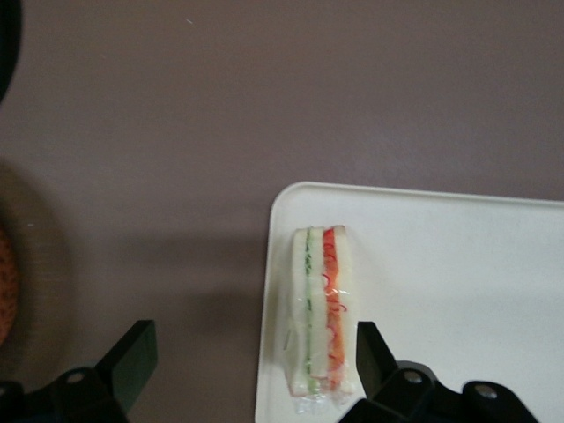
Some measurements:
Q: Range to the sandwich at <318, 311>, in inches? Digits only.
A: 10.6
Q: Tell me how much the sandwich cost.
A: Can't tell from the photo.
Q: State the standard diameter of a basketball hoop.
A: A standard basketball hoop is 18 inches (about 46 cm) in diameter.
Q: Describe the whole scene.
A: A wrapped sandwich with green and red fillings lies on a white tray, which sits on a plain brownish-grey surface. Two black gripper fingers reach in from the bottom of the view. At the left edge, part of a round object with an orange-red interior is visible, along with a dark shape in the upper corner.
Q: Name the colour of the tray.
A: White.
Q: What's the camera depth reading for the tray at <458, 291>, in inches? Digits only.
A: 12.7
